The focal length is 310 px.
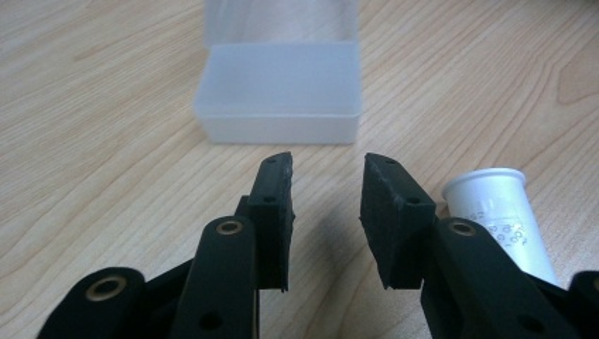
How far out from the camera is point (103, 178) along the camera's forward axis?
0.473 feet

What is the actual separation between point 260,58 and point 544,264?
0.137m

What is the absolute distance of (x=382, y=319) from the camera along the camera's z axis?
104mm

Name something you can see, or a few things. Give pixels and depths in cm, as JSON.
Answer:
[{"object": "white tube", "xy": [503, 219], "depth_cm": 9.5}]

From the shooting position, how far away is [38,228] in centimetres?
13.4

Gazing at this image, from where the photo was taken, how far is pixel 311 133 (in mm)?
138

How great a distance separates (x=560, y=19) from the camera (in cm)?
17.4

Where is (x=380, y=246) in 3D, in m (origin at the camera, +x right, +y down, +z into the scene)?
(0.022, 0.021, 0.084)

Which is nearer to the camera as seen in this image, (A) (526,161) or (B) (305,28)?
(A) (526,161)

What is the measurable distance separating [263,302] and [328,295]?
2.3 cm

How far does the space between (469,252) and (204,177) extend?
0.111 m

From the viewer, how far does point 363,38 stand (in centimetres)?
18.0

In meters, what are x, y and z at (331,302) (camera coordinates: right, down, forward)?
(0.011, 0.047, 0.108)

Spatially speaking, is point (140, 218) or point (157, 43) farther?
point (157, 43)

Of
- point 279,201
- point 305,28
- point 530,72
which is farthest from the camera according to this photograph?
point 305,28

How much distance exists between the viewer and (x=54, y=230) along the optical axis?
0.435 feet

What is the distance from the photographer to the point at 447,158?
0.134 m

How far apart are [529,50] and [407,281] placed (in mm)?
158
